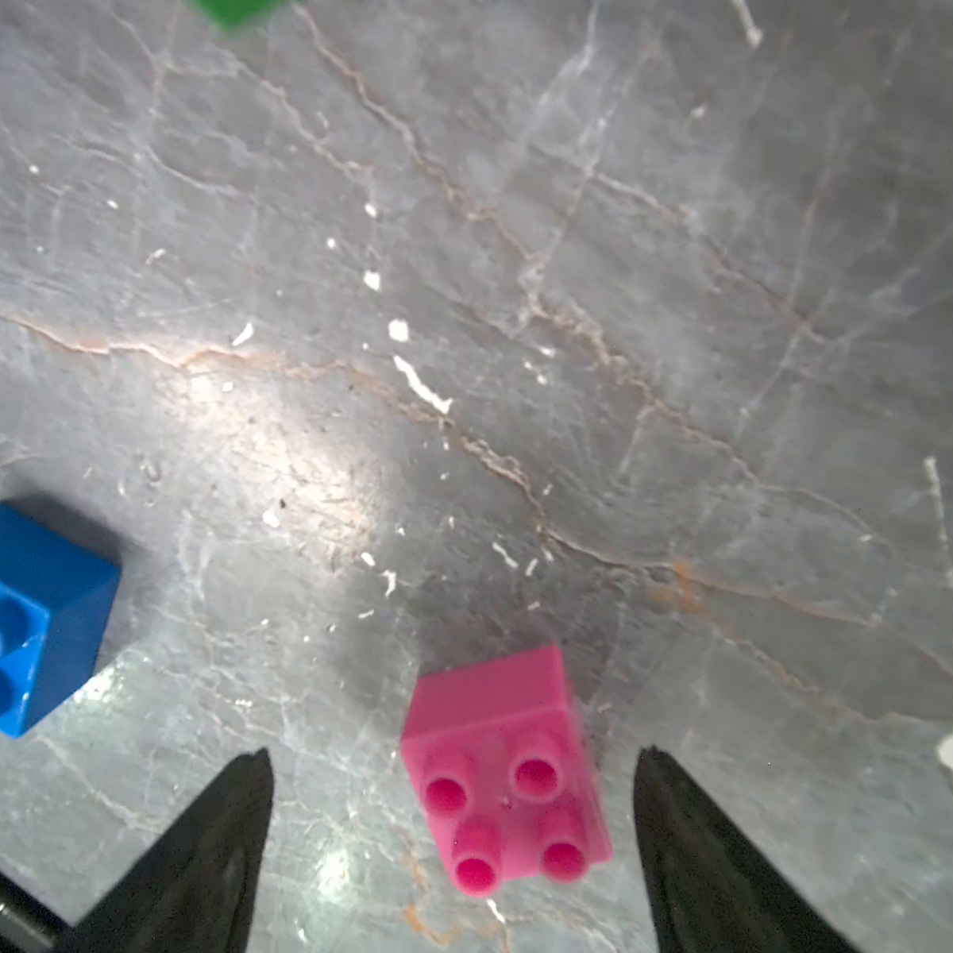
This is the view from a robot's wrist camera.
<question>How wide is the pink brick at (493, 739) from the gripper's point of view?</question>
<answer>3.0cm</answer>
